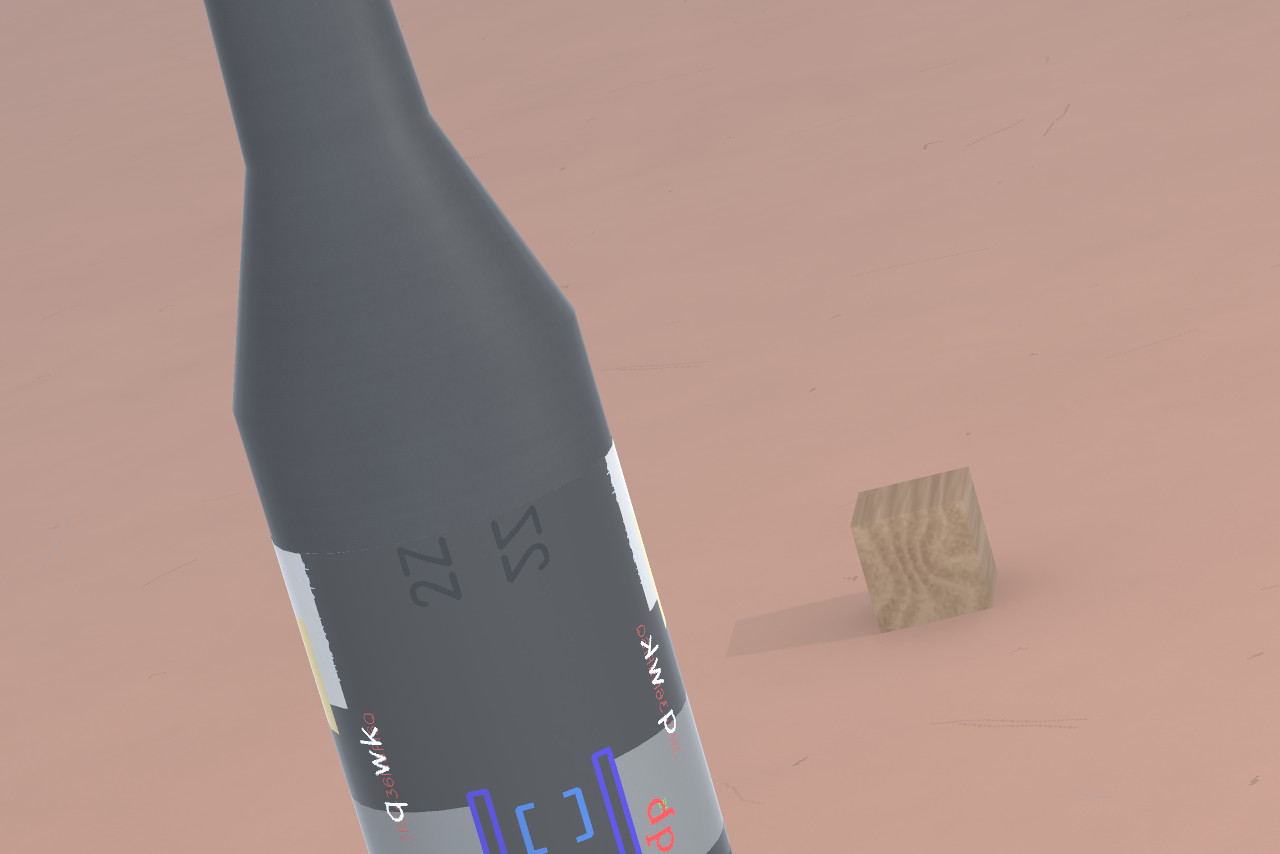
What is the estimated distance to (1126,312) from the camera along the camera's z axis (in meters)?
1.318

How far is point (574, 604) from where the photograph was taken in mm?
849

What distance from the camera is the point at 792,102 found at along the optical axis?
1701 mm

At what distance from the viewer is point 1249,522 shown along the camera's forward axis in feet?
3.665

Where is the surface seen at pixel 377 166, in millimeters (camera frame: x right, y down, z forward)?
(-43, -43, 839)

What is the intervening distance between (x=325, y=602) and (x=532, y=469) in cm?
4.2

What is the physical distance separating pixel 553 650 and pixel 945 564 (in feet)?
0.893

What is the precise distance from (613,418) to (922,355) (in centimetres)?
8.6

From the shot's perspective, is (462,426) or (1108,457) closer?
(462,426)

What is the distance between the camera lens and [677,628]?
1160 millimetres

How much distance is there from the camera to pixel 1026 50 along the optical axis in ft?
5.501

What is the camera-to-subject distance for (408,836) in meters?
0.861

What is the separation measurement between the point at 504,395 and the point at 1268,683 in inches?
9.19

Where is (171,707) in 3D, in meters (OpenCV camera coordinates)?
(-0.111, 0.066, 1.212)

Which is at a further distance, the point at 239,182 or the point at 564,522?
the point at 239,182

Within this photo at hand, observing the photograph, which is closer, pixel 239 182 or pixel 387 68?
pixel 387 68

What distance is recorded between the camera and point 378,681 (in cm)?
85.1
